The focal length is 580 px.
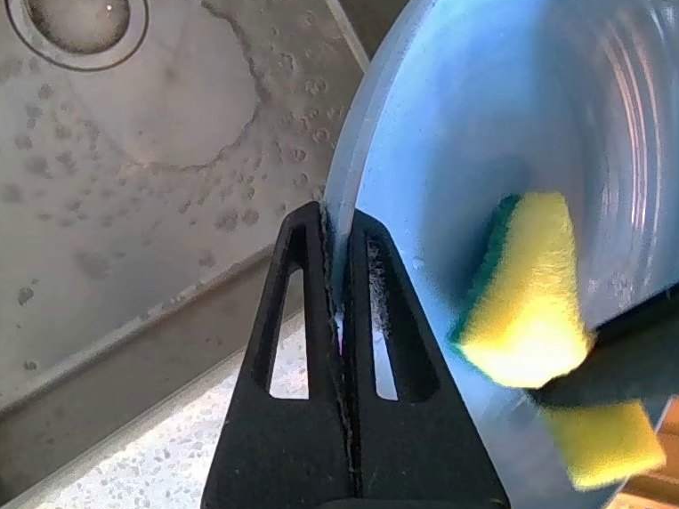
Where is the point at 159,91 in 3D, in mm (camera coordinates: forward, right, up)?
(482, -155, 142)

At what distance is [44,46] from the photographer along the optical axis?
440 mm

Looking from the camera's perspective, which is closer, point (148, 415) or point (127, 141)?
point (148, 415)

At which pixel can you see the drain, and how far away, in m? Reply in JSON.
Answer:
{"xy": [76, 4], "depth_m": 0.455}

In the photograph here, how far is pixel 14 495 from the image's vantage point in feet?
0.790

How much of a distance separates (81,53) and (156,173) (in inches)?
4.55

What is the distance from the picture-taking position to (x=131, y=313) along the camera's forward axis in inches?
17.87

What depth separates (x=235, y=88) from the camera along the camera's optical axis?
516mm

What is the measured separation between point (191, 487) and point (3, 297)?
241mm

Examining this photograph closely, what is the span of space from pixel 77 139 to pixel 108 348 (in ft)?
0.561

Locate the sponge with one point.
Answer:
(523, 286)

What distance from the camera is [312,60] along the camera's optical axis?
1.820 ft

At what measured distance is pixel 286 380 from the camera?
0.283 metres

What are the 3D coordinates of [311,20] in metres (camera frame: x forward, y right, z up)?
(0.558, -0.027, 0.229)

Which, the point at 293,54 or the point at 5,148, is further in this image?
the point at 293,54

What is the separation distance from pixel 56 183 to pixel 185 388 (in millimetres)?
254

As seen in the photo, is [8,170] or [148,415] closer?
[148,415]

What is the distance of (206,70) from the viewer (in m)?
0.505

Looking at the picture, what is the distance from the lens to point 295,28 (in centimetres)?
55.0
